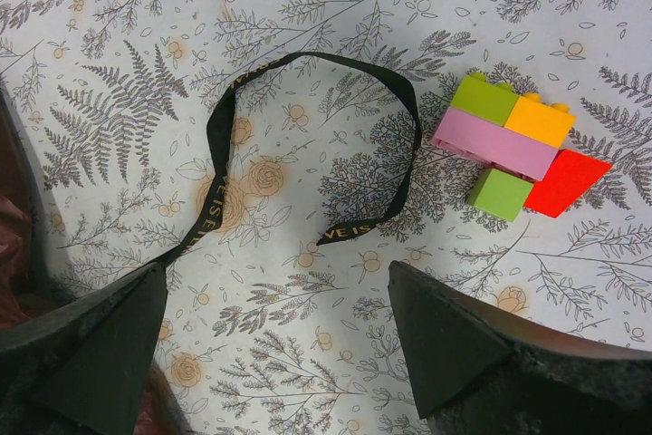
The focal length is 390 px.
**Question:** If the big pink block at <476, 140> and the orange-red block at <575, 171> were swept rightward together in the camera's view, which of the orange-red block at <575, 171> or the big pink block at <476, 140> would be at the back, liable to be bumped from behind?
**Answer:** the big pink block

**Question:** If you stood in front of the camera facing into its lens, which hand would be on the side of the big pink block at <476, 140>: left or right?
**Answer:** left

**Question:** If the image were rotated a full 360 degrees, which side would the orange-red block at <575, 171> be on, left or right?
**Answer:** right

